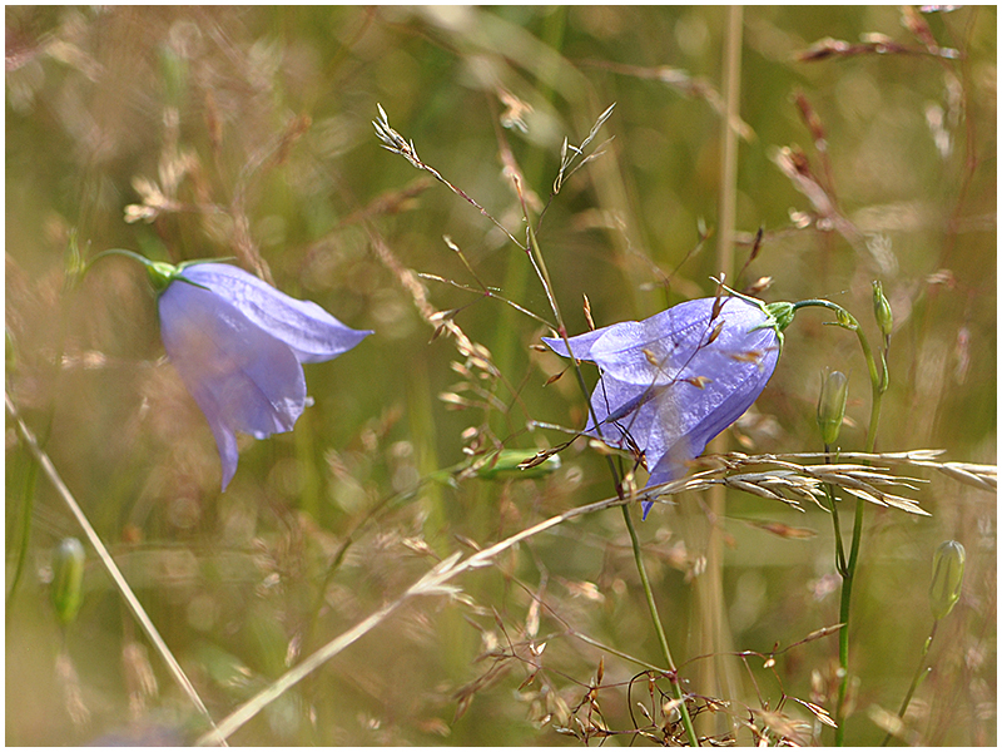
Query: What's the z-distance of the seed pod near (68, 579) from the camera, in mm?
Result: 116 mm or so.
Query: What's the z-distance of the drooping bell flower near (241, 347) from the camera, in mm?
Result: 119 mm or so.
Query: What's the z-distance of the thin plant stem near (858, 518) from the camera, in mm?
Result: 100 mm or so.
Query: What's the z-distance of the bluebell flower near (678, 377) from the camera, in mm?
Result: 102 mm or so.
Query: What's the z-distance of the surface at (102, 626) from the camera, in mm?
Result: 160 mm or so.
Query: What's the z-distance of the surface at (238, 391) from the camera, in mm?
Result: 120 mm or so.
